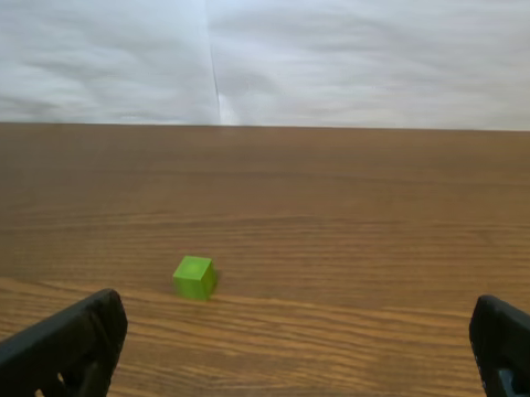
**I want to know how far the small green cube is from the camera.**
315 mm

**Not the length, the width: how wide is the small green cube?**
36 mm

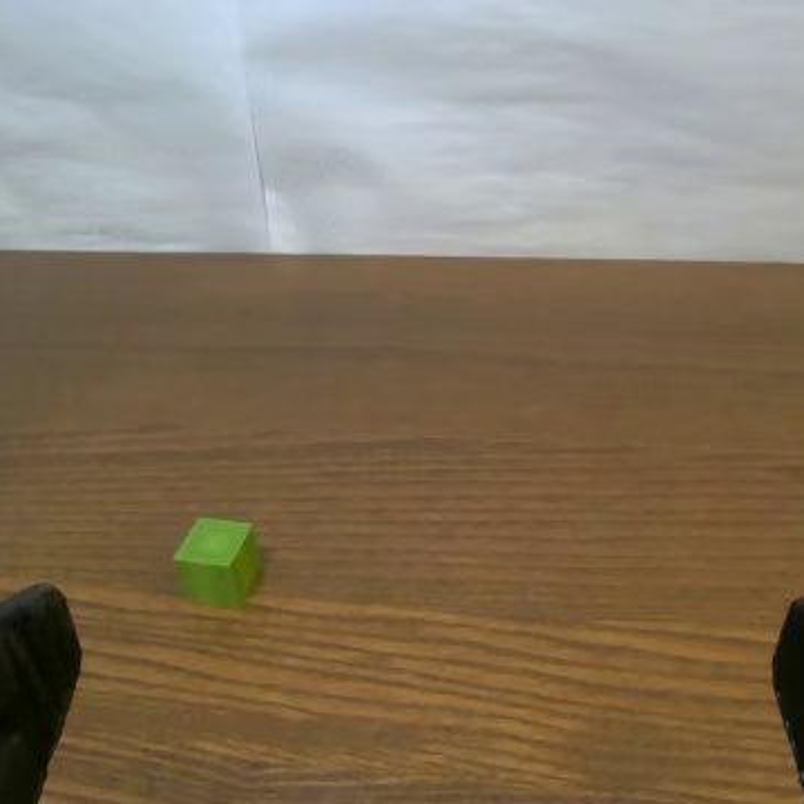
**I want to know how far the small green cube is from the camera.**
314 mm

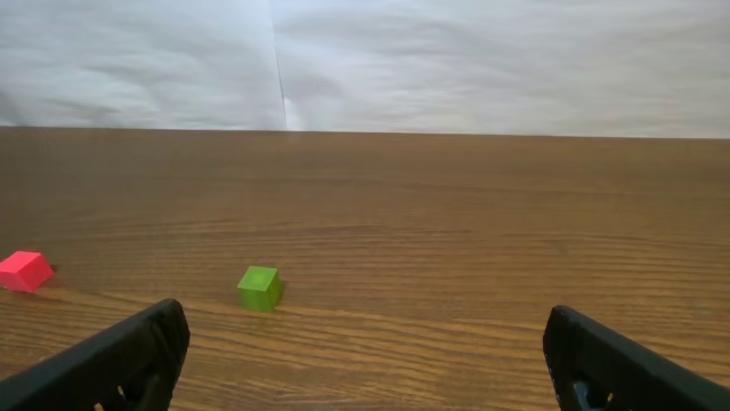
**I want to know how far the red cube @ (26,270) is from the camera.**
344 mm

